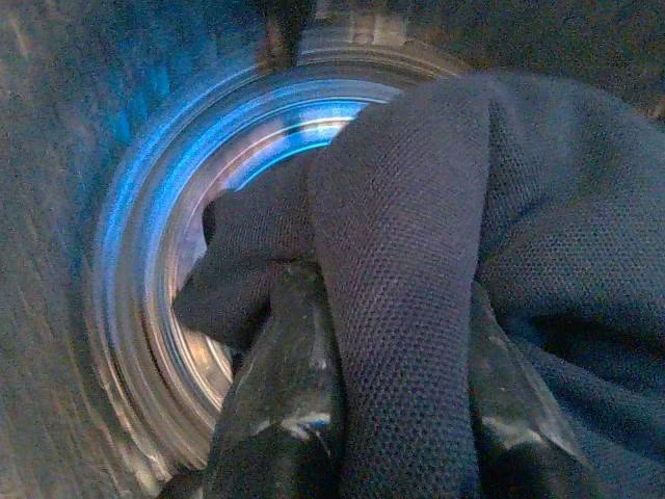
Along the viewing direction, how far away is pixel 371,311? The depth is 6.0 centimetres.
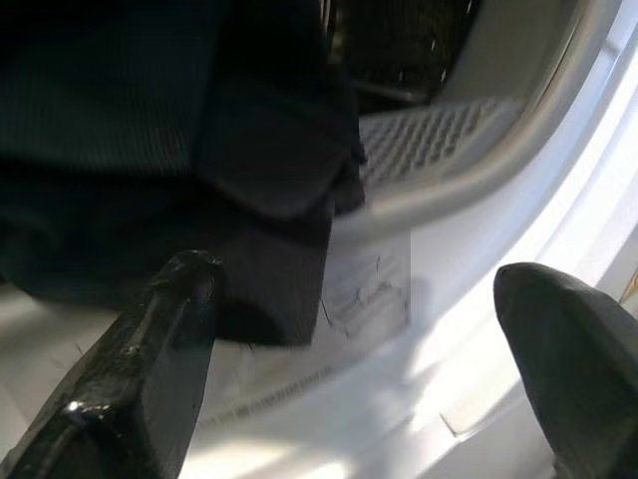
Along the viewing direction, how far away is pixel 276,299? The depth is 11.6 centimetres.
